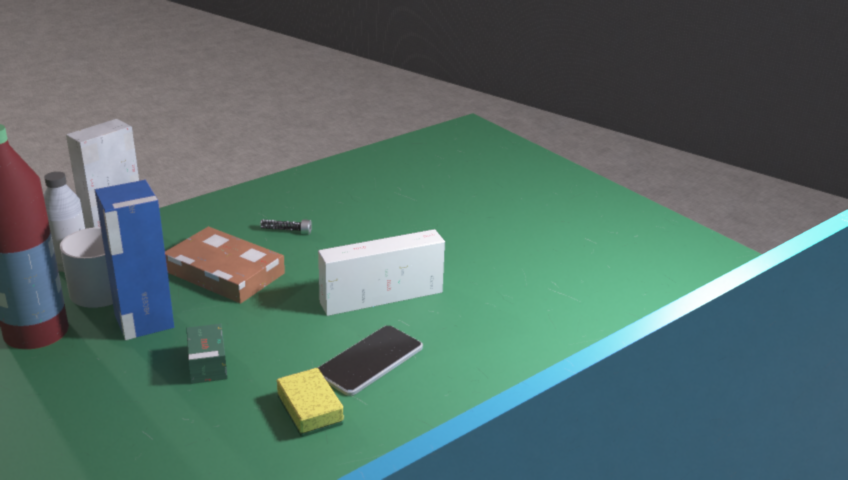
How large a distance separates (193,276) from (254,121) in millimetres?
2247

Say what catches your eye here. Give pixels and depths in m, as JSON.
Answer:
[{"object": "bolt", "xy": [288, 225], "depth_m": 1.605}, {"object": "box", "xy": [224, 264], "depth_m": 1.461}]

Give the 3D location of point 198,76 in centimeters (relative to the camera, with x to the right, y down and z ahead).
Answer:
(-94.4, -68.5, 401.9)

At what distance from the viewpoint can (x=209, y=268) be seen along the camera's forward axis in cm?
145.0

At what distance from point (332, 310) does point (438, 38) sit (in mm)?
2742

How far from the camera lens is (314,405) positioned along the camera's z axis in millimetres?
1193

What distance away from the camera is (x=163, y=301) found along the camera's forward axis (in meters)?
1.34

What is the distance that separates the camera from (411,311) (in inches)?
56.15

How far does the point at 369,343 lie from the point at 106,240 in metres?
0.38

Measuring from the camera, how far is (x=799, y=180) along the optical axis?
10.810ft

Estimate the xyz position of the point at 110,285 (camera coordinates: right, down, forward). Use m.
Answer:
(-0.445, 0.065, 1.364)

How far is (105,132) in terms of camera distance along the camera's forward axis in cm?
150.9

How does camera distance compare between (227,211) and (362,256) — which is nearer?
(362,256)

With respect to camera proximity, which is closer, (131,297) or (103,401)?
(103,401)

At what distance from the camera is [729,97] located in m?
3.33

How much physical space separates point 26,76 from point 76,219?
281.2cm

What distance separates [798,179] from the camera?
3.30 meters

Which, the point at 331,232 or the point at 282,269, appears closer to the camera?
the point at 282,269
